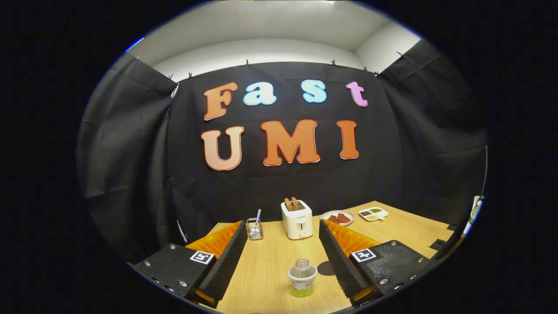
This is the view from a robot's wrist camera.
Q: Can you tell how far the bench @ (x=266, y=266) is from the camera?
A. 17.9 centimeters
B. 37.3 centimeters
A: B
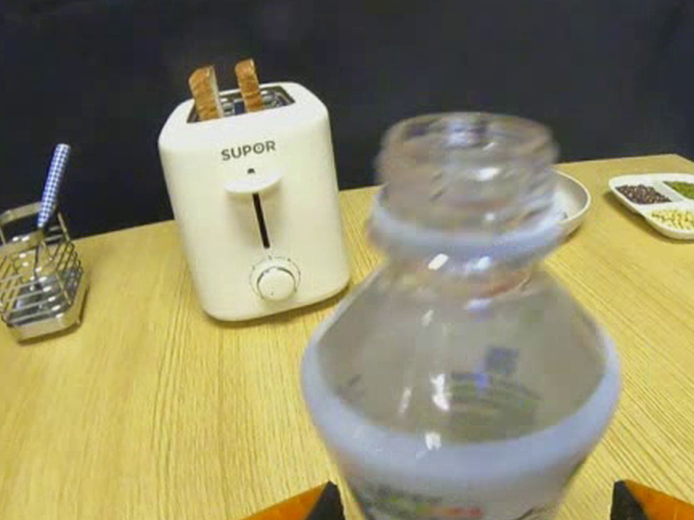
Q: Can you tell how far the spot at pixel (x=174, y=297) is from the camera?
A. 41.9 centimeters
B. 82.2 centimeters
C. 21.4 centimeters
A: A
